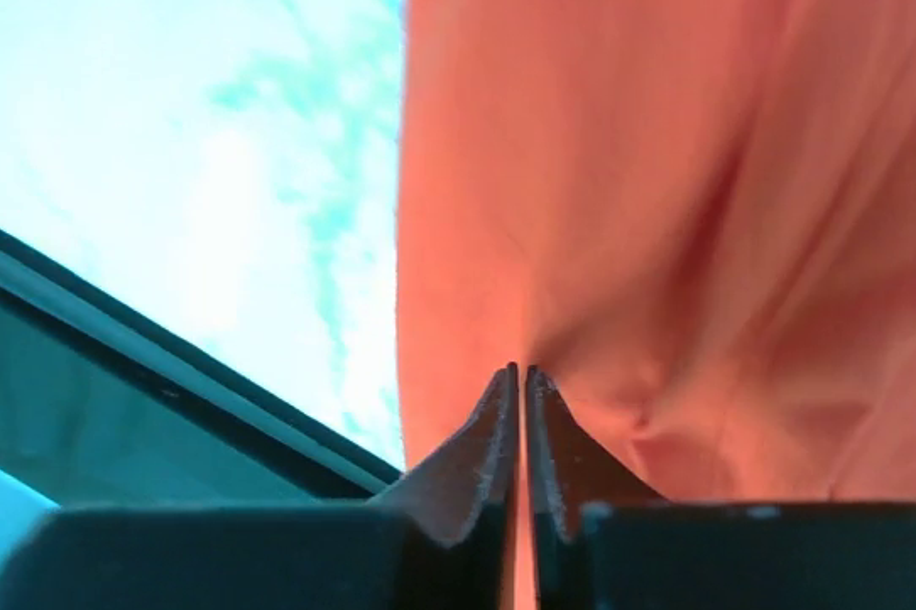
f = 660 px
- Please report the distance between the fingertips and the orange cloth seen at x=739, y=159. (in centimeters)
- 6.7cm
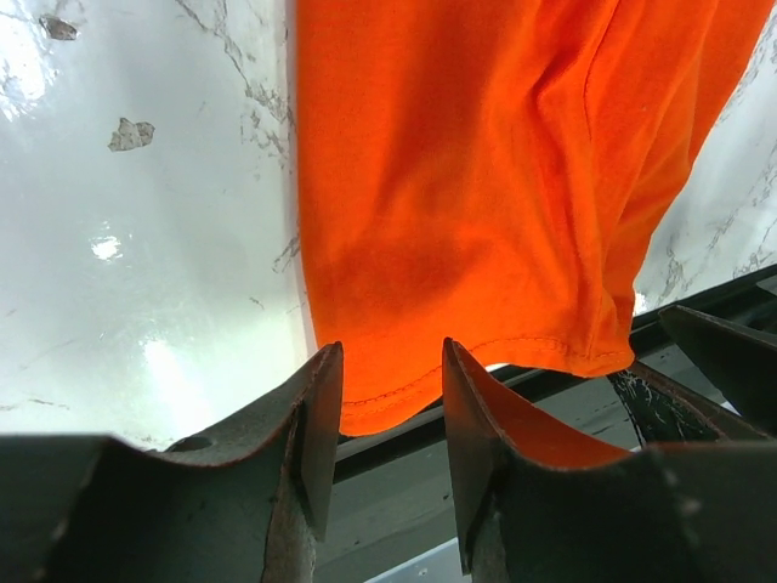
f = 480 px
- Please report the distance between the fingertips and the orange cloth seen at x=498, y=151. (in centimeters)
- 7.0cm
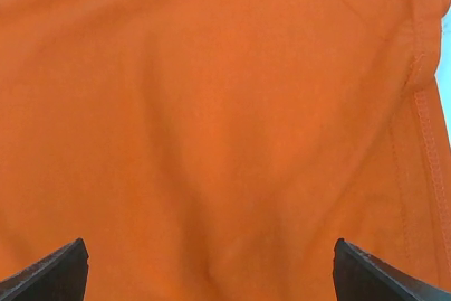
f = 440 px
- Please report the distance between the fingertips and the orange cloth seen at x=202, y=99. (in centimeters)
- 14.6cm
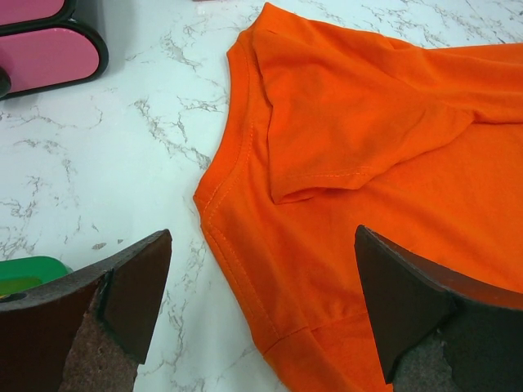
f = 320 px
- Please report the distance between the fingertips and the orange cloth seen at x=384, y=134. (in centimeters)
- 16.5cm
